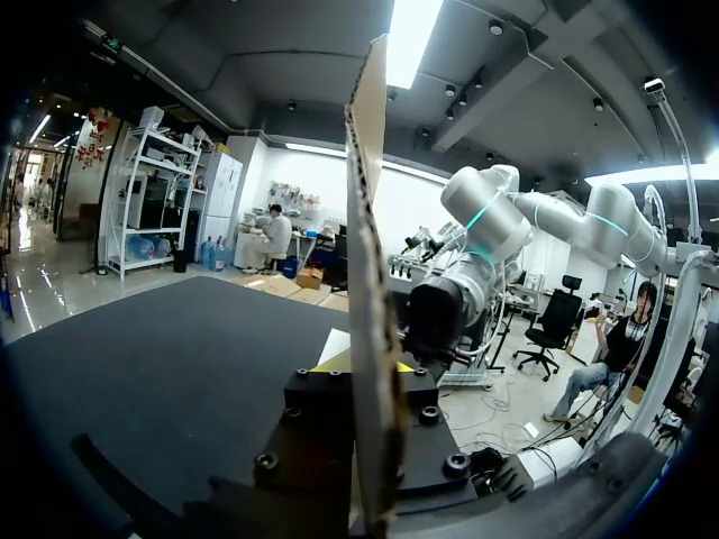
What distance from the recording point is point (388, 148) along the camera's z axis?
4255 mm

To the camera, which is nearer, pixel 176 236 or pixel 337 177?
pixel 176 236

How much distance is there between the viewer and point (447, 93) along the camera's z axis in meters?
2.49

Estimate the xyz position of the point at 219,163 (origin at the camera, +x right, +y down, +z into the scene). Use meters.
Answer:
(-2.372, -1.671, 3.198)

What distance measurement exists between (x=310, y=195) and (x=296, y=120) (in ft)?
5.58

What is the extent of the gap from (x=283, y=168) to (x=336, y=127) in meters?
1.50

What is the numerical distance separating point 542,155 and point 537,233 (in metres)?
2.78

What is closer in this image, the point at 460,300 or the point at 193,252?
the point at 460,300

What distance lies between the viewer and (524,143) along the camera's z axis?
123.72 inches

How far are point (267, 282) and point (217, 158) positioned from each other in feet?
10.08

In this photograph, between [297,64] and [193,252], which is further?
[193,252]

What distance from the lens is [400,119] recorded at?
3.87 meters

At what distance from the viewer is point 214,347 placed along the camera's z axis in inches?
13.23

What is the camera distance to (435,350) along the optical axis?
0.28 meters

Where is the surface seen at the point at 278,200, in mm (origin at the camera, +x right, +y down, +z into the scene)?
(-1813, -1366, 4807)

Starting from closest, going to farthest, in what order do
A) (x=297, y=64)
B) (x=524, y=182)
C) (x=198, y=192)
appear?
(x=297, y=64) < (x=198, y=192) < (x=524, y=182)

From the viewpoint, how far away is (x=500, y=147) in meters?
3.68

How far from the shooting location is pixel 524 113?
2363 millimetres

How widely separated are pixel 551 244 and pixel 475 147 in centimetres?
345.3

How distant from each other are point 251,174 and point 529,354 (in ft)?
18.63

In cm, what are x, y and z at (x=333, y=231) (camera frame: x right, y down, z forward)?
(-56.6, -62.4, 465.5)

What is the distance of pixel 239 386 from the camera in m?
0.27

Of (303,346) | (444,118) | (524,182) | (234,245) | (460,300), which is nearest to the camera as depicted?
(460,300)
